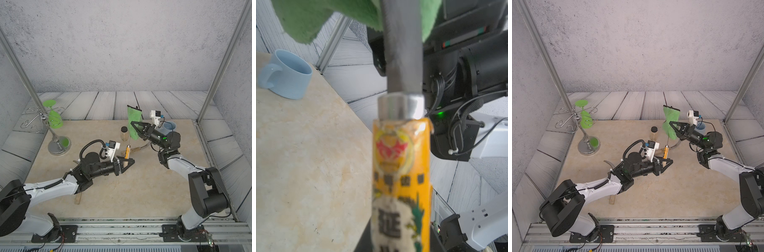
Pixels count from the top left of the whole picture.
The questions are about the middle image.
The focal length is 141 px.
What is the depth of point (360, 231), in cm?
31.5
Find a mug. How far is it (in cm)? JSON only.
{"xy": [290, 76], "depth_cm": 35.6}
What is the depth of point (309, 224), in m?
0.257
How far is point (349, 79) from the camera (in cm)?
63.5
